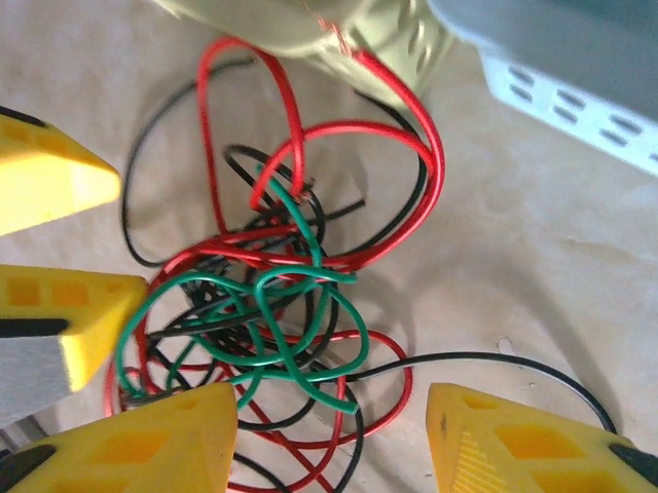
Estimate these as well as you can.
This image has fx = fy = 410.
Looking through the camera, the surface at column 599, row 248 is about 13.8 centimetres away.
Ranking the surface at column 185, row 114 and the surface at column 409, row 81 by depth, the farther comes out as the surface at column 185, row 114.
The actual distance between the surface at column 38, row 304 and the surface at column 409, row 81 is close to 13.8 centimetres.
